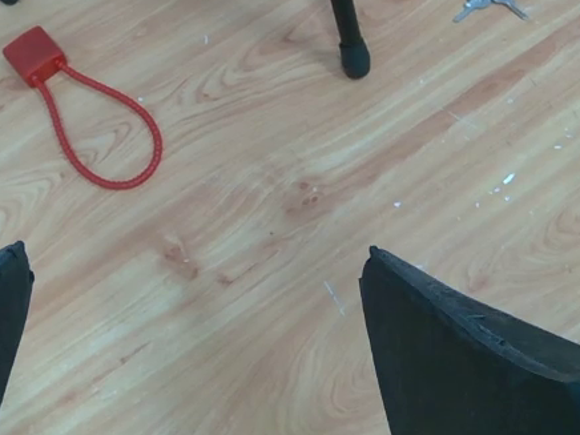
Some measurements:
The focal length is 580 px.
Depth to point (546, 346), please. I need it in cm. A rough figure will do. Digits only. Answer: 10
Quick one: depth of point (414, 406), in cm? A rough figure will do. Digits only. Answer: 12
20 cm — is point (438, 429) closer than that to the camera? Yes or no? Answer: yes
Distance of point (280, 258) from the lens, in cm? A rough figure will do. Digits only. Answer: 36
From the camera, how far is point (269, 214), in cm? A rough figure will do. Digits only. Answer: 36
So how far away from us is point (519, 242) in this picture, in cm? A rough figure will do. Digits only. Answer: 37
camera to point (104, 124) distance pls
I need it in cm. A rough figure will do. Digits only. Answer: 38
